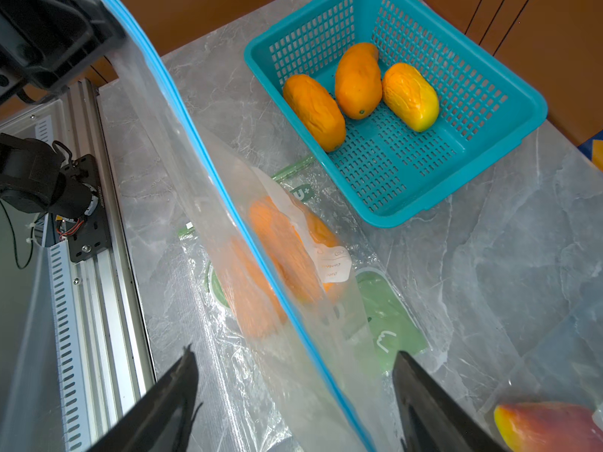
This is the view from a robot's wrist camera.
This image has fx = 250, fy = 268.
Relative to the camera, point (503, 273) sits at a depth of 14.0 inches.
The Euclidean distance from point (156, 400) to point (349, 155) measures 16.3 inches.
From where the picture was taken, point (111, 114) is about 20.7 inches away.
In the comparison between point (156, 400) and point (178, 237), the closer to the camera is point (156, 400).
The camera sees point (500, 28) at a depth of 17.2 inches.
